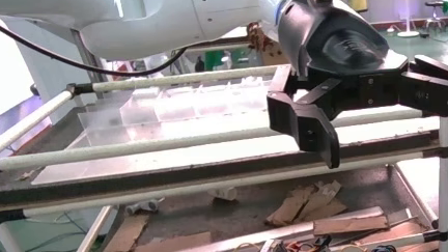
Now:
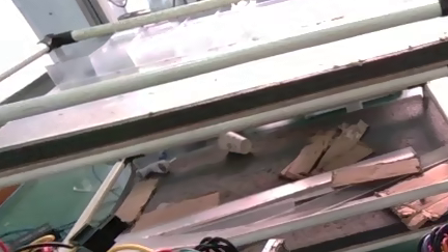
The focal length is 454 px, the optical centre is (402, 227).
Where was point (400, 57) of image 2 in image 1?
[388, 142]
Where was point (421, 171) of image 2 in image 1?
[388, 227]
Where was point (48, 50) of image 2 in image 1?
[71, 97]
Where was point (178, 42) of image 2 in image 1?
[196, 104]
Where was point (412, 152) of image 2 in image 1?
[380, 211]
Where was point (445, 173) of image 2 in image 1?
[408, 230]
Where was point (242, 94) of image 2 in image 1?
[266, 158]
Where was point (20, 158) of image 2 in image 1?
[75, 191]
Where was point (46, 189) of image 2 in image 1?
out of view
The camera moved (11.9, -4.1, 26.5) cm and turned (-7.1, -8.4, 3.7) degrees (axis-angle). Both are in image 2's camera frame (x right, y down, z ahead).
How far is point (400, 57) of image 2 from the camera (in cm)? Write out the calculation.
In image 1: (388, 142)
Lens distortion: small
With the camera's turn undone = (388, 142) rotated by (7.1, 8.4, -3.7) degrees = (448, 80)
Parallax in x = 448 − 400 = 48 px
Pixels from centre = 448 − 402 = 46 px
Depth = (focal length × move right − pixels from centre × move ahead) / parallax = (454 × 11.9 − 46 × 26.5) / 48 = (5402.6 − 1219) / 48 = 4183.6 / 48 = 87.2 cm
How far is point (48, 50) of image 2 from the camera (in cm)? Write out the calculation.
In image 1: (71, 97)
Lens distortion: too large to triangulate
Depth by eye ≈ 126.6 cm
